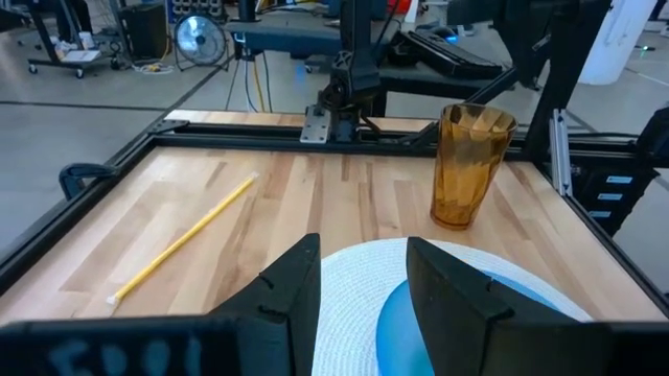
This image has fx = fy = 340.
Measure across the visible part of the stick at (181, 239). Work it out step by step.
Actual size ≈ 27.7 cm
Endpoints: (111, 303), (255, 173)
Size in the image = √((255 - 111)² + (303 - 173)²) = 194 px
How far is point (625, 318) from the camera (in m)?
0.364
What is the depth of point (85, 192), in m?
0.494
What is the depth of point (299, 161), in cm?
61.6
